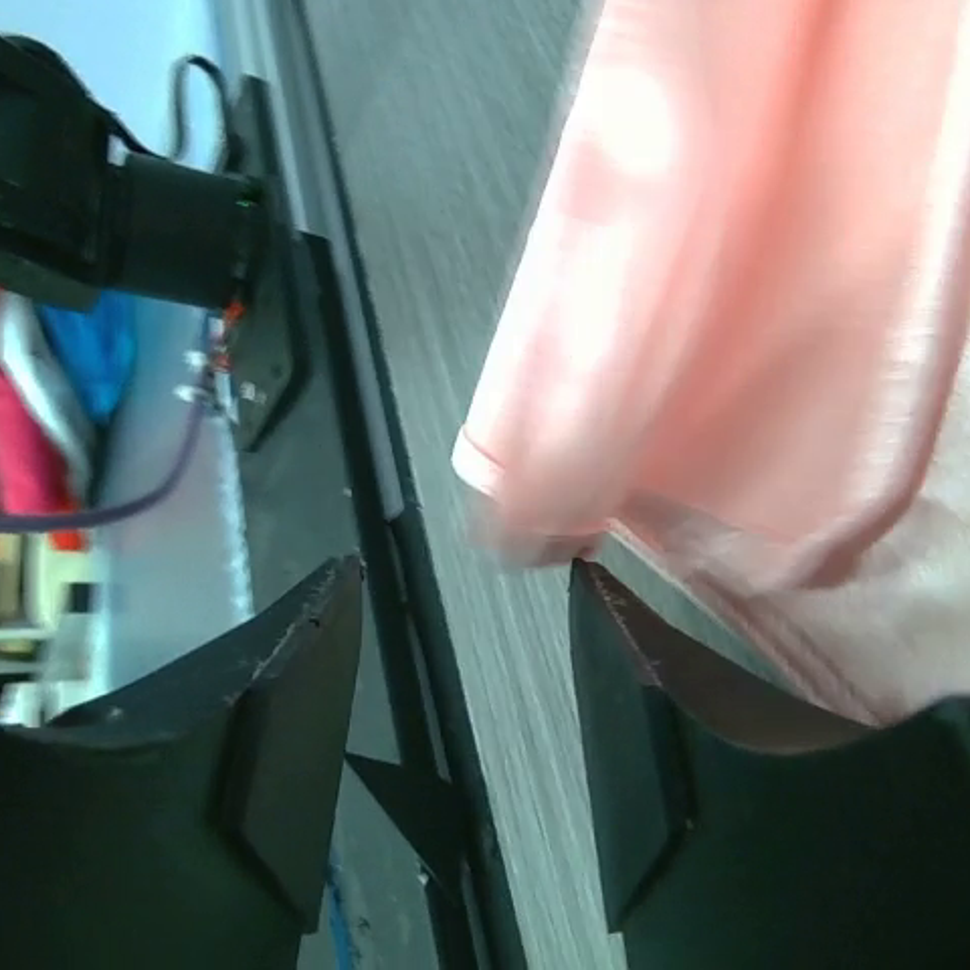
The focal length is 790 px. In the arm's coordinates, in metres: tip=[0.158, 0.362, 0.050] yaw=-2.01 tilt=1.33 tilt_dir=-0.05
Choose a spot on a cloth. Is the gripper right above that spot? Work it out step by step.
Cloth: at (803, 354)
Going straight down, the gripper lands at: (616, 592)
Gap right in the picture ≈ 0.053 m
Gap up in the picture ≈ 0.035 m
Picture right, in the arm's axes = (cos(yaw), sin(yaw)) = (cos(-2.01), sin(-2.01)) = (-0.425, -0.905)
Picture up, in the arm's axes = (-sin(yaw), cos(yaw)) = (0.905, -0.425)
Move = gap right · picture right + gap up · picture up = 0.053 · (-0.425, -0.905) + 0.035 · (0.905, -0.425) = (0.009, -0.063) m
Target = tip + move = (0.158, 0.362) + (0.009, -0.063) = (0.167, 0.299) m
Distance to move = √(0.009² + (-0.063)²) = 0.064 m
Lined up (within 0.02 m)? 0.064 ≥ 0.02, so no
